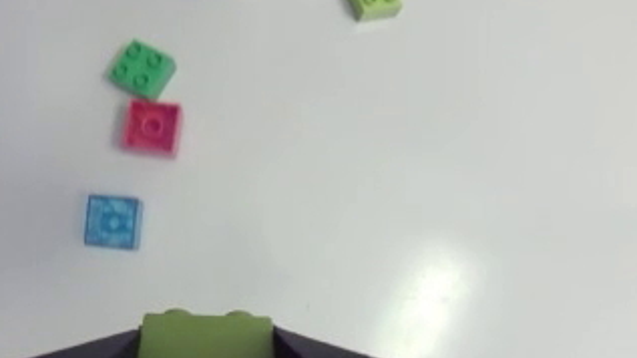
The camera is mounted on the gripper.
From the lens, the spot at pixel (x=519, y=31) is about 35 centimeters away.
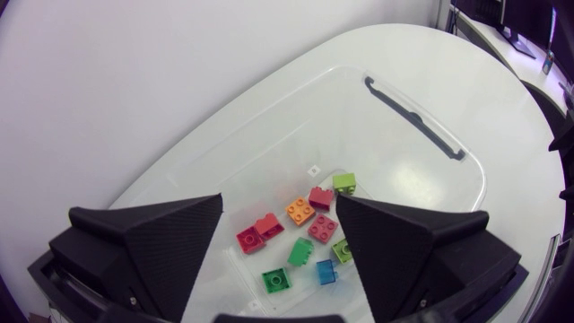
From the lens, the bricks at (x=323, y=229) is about 25 centimeters away.
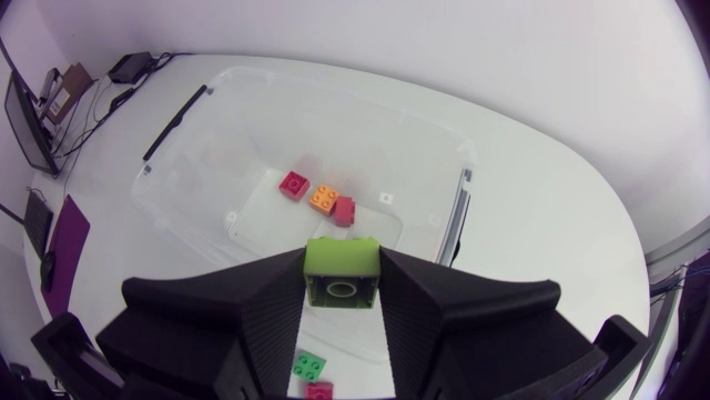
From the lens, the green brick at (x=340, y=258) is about 10 centimeters away.
